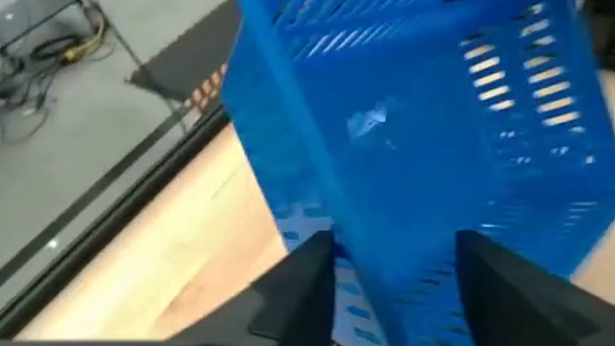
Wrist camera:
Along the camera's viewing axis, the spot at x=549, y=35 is 19.5 centimetres out.
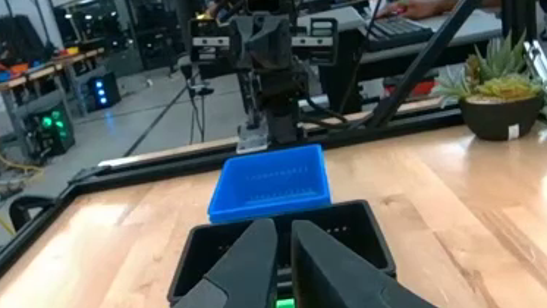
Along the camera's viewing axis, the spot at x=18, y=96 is 457.1 centimetres out.
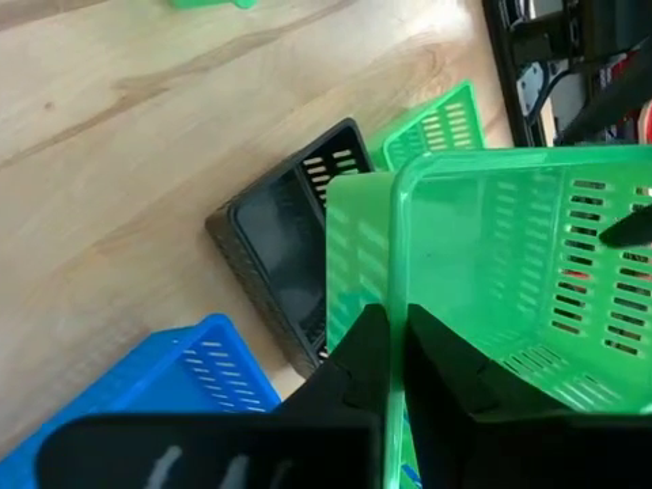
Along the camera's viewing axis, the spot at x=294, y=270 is 30.1 centimetres out.
